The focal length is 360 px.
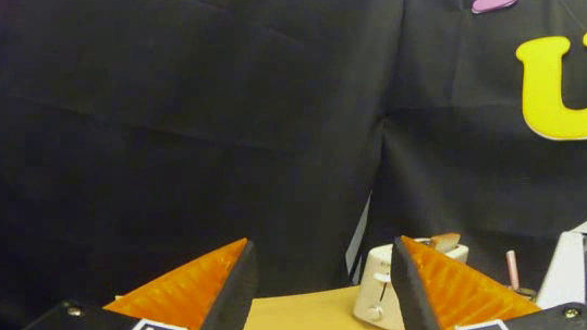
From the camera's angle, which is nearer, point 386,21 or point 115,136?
point 115,136

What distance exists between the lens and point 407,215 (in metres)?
0.970

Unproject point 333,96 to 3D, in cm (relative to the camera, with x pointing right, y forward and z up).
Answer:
(11.2, 97.5, 21.9)

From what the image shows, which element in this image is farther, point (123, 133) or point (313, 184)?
point (313, 184)

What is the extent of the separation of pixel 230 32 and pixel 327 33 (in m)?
0.299

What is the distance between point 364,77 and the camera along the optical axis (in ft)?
3.352

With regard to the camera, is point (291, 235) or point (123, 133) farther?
point (291, 235)

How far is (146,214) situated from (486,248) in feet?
2.619

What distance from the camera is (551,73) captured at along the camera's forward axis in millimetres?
653

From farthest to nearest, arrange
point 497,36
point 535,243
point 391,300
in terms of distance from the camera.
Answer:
point 497,36
point 535,243
point 391,300

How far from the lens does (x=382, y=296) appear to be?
1.663 feet

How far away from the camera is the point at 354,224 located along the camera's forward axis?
3.505ft

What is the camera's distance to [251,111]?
0.855m

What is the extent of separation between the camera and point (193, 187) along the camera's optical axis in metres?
0.805

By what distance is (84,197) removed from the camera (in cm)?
68.2

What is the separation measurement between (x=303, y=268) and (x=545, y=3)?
3.548ft

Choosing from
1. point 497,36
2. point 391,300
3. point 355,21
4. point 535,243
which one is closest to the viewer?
point 391,300

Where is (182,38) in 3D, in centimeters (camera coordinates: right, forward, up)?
(-26.1, 73.8, 31.7)

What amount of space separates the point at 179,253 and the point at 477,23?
3.541 feet

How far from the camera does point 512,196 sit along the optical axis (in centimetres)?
72.2

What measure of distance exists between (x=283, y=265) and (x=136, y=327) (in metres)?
0.923

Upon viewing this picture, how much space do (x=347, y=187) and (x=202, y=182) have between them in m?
0.430

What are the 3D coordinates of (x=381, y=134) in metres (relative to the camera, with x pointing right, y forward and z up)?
(0.271, 1.073, 0.104)
